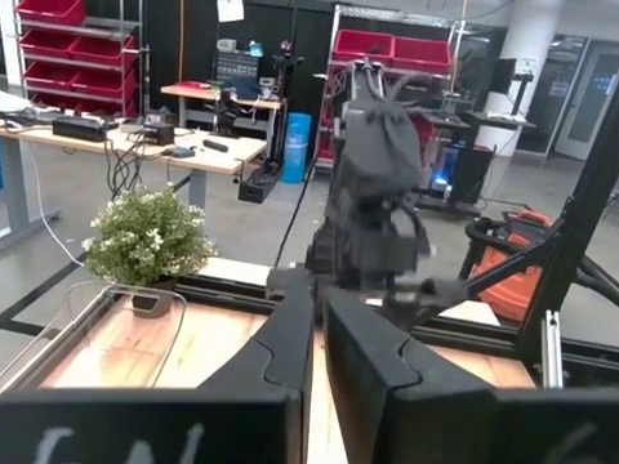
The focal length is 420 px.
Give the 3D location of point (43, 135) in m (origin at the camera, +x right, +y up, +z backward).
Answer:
(-1.313, 0.474, -1.960)

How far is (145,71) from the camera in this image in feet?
14.881

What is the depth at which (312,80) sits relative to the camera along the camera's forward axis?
4425 mm

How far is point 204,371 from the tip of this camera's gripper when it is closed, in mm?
547

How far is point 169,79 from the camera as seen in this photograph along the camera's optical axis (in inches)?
180.75

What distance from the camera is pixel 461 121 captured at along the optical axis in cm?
376.3

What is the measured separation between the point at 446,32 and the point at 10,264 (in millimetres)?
4283

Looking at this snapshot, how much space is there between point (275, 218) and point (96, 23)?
298.4cm

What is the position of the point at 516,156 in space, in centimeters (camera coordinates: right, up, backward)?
(237.8, 87.1, -498.2)

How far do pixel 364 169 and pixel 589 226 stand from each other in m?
0.476

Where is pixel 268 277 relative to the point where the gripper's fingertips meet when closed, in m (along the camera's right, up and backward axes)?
(-0.038, -0.020, -0.251)

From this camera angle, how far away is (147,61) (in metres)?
4.525

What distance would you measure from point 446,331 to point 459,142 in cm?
344.4

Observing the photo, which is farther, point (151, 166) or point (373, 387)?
point (151, 166)

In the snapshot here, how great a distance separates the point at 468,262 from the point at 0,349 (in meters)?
2.472

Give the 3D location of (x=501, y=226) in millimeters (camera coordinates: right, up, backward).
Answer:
(1125, 34, -2543)

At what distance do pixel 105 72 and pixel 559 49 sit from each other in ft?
15.929

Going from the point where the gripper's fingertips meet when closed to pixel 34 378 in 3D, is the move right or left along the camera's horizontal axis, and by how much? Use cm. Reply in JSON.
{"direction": "left", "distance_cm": 36.7}

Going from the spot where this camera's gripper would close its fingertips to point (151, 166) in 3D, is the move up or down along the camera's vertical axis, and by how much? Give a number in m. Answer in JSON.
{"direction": "up", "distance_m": 0.418}

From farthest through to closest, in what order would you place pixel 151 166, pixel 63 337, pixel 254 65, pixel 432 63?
pixel 254 65 → pixel 432 63 → pixel 151 166 → pixel 63 337

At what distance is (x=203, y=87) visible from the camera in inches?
169.50

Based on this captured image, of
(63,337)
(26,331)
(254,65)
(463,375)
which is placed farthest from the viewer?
(254,65)

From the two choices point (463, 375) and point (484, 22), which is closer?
point (463, 375)

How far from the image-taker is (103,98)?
4.340 m

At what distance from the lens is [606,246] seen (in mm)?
3865

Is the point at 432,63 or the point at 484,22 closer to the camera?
the point at 432,63

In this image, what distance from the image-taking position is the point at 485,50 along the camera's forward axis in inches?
163.91
